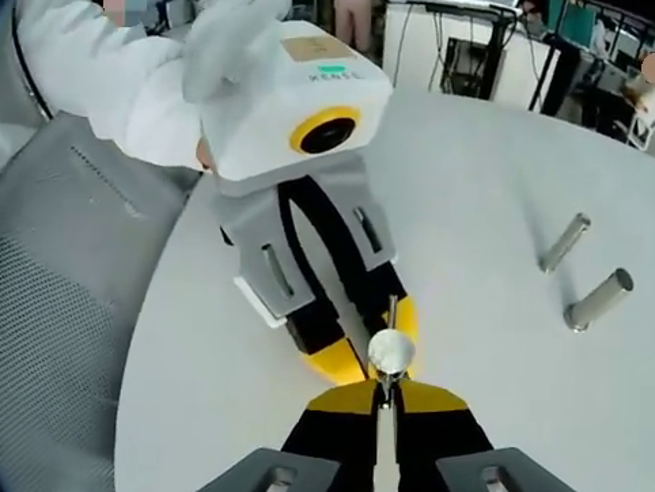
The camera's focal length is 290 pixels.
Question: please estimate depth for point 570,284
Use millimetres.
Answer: Around 180 millimetres.

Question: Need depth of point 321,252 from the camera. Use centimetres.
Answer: Around 22.1 centimetres.

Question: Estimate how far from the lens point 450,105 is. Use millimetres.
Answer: Around 372 millimetres.

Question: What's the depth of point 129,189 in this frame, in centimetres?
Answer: Around 22.4 centimetres.

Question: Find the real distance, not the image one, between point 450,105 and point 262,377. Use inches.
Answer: Around 16.7 inches.

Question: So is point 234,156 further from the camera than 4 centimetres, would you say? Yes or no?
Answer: Yes.

